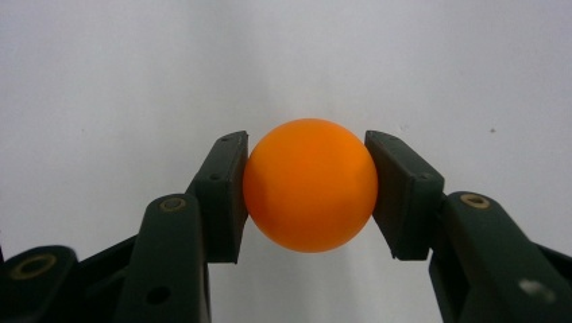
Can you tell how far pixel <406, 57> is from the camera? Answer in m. Depth: 0.158 m.
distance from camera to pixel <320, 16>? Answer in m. Close to 0.162 m.
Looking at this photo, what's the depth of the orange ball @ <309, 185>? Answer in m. Somewhere near 0.081 m.
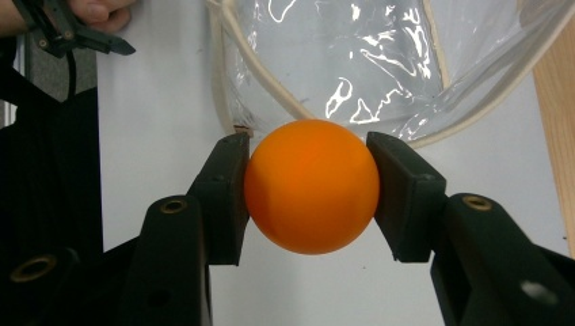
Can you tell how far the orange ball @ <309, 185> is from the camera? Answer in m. Depth: 0.084 m.
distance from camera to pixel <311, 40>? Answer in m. Close to 0.340 m.
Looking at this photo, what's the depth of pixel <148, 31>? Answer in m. Somewhere near 0.358 m.
